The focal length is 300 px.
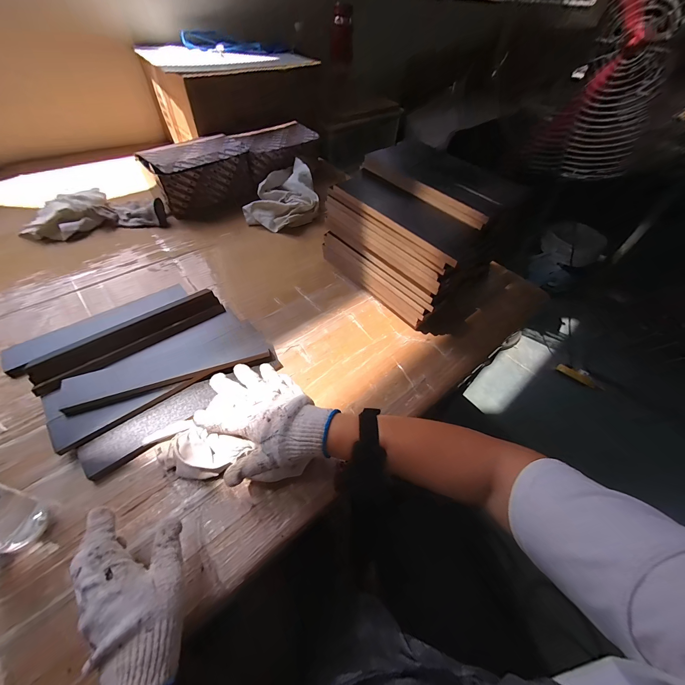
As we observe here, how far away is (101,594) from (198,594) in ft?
0.33

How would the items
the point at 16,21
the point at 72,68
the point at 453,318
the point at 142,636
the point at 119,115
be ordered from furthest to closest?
1. the point at 119,115
2. the point at 72,68
3. the point at 16,21
4. the point at 453,318
5. the point at 142,636

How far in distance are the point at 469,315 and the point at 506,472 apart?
0.40 metres

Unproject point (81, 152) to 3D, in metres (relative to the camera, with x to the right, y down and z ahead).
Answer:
(-1.098, -0.798, 1.250)

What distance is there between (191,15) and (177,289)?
1202 mm

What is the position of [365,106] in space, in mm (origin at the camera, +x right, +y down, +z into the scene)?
(96, -974, 1229)

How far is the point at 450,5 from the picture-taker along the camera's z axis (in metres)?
1.32

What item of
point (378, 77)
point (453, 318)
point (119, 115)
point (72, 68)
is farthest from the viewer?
point (378, 77)

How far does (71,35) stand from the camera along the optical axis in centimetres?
107.0

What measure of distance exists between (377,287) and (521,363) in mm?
1424

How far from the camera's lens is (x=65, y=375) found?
433mm

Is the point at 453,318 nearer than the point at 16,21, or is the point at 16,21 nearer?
the point at 453,318

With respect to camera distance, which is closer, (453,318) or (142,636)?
(142,636)

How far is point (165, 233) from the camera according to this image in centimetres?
72.2

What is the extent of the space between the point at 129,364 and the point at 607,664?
61.9cm

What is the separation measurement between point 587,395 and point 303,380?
4.971 ft

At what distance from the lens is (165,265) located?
0.65 meters

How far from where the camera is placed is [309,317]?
0.59 meters

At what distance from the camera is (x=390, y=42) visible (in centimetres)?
145.5

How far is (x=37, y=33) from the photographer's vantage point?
102.0cm

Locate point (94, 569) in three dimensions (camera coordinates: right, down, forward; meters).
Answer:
(-0.221, 0.202, 0.265)

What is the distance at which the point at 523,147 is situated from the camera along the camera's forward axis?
1.15 meters

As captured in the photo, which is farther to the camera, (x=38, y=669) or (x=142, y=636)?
(x=38, y=669)
